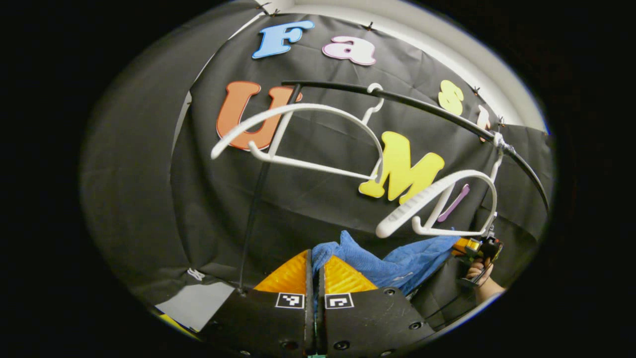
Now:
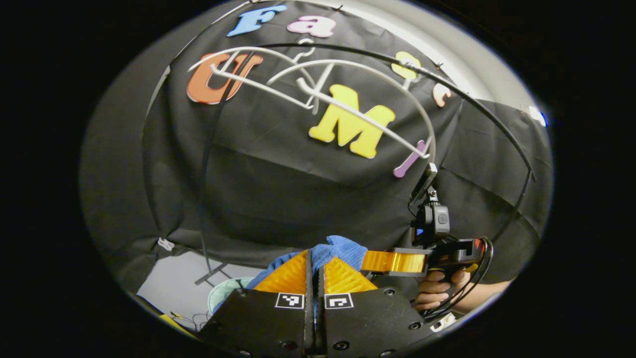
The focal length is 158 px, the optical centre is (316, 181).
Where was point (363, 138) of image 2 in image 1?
[413, 191]
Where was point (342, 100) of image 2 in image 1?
[394, 150]
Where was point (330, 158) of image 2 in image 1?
[377, 214]
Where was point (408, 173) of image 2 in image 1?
[450, 217]
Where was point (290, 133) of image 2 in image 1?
[338, 188]
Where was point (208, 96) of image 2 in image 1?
[243, 140]
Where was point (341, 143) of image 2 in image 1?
[390, 198]
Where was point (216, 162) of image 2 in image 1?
[257, 214]
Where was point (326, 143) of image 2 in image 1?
[376, 199]
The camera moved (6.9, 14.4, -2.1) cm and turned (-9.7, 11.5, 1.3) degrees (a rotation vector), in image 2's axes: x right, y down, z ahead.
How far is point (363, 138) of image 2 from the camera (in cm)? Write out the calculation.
Match in image 1: (413, 191)
Lens distortion: too large to triangulate
Estimated depth ~ 64.5 cm
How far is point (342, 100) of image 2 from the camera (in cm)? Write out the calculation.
Match in image 1: (394, 150)
Lens distortion: too large to triangulate
Estimated depth ~ 54.2 cm
